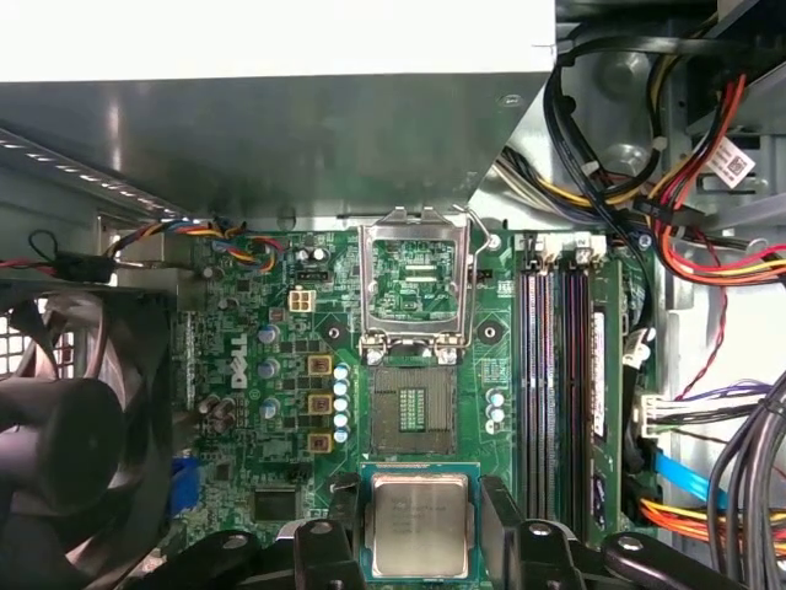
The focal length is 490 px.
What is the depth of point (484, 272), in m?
0.228
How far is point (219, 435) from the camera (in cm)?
23.6
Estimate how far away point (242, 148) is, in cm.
14.0
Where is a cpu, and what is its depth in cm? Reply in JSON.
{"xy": [420, 520], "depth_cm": 14.9}
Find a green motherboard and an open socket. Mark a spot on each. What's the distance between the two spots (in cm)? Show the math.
Green motherboard: at (264, 407), depth ~ 22.7 cm
Open socket: at (414, 412), depth ~ 23.3 cm
Gap across the image ~ 7.0 cm
Depth gap = 23.3 - 22.7 = 0.6 cm
Straight-line distance = sqrt(gap across the image**2 + depth gap**2) = sqrt(7.0**2 + 0.6**2) = 7.0 cm
